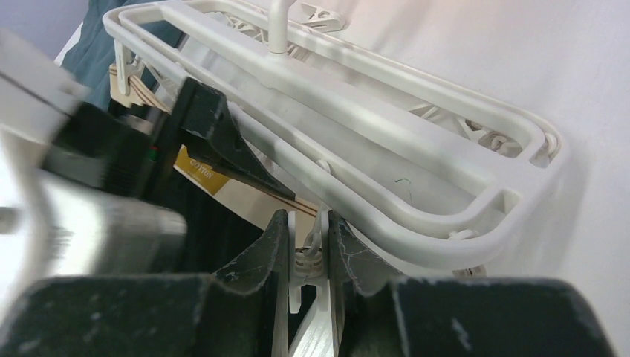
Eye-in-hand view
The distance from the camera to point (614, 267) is 164 mm.
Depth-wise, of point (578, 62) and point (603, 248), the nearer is point (603, 248).
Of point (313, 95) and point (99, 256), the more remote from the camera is point (313, 95).
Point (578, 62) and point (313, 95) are 173 mm apart.
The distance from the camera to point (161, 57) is 218 mm.
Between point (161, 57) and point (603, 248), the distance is 287 mm.
